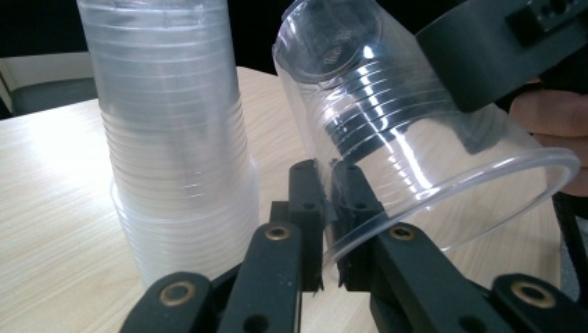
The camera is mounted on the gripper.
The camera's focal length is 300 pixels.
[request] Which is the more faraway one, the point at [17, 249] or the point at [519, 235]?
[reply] the point at [519, 235]
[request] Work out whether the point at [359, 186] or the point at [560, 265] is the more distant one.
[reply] the point at [560, 265]
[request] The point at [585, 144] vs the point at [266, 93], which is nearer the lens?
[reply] the point at [585, 144]
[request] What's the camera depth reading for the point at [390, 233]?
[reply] 0.072m
